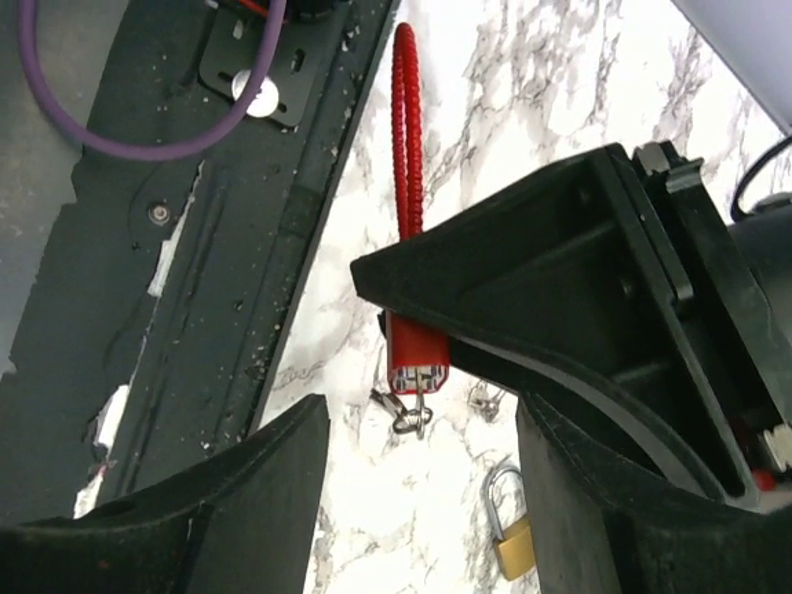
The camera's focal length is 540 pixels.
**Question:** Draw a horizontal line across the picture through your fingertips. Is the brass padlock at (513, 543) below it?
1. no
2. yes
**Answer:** 2

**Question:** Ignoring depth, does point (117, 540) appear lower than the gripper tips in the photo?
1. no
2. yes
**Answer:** 2

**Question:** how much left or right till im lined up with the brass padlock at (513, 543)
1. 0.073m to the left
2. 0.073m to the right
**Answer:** 2

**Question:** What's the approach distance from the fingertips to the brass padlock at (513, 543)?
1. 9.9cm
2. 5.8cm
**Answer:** 1

